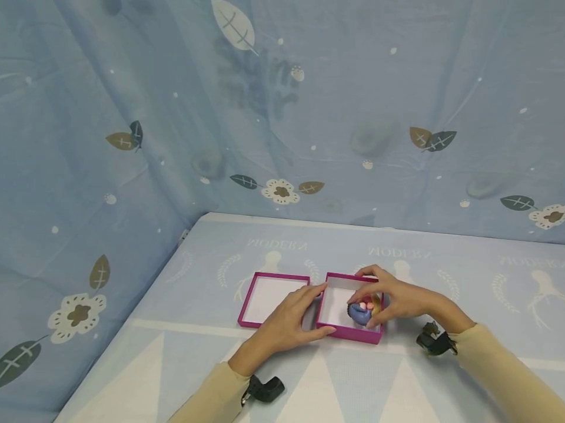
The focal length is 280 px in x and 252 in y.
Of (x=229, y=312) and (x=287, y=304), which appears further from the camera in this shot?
(x=229, y=312)

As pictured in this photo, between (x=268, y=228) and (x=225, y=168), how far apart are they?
204mm

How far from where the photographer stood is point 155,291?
0.651m

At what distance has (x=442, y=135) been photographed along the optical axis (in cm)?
48.1

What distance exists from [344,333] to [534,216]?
20.48 inches

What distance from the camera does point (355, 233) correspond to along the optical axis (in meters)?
0.717

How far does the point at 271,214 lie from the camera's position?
30.04 inches

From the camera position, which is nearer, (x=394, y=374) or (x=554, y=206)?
(x=394, y=374)

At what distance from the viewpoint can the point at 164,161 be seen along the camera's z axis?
68.6 cm

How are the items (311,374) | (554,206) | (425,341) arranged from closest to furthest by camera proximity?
(425,341) < (311,374) < (554,206)

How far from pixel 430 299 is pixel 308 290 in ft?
0.697

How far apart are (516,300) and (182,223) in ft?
2.638

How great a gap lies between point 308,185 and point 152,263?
16.28 inches

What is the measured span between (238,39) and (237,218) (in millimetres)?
478

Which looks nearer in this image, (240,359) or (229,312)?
(240,359)

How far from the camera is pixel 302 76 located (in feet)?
1.541

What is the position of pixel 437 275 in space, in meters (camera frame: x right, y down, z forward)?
(0.345, 0.159, 0.580)

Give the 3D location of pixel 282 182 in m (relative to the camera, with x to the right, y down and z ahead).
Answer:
(0.001, -0.077, 0.676)

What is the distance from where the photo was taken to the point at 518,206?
0.556 m

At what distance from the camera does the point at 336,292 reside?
586 millimetres

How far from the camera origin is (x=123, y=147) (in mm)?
583

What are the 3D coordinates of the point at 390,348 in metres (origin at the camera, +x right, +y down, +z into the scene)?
(0.197, 0.280, 0.487)

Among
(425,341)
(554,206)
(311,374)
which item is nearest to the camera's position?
(425,341)
